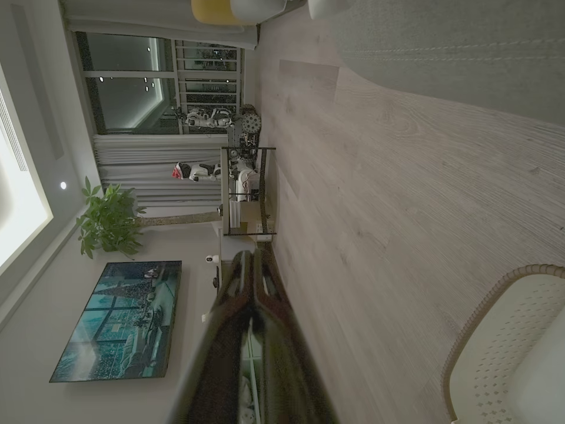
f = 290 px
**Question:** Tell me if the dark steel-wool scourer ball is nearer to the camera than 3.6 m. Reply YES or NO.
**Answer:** no dark steel-wool scourer ball in this image

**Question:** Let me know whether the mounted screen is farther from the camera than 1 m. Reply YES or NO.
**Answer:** YES

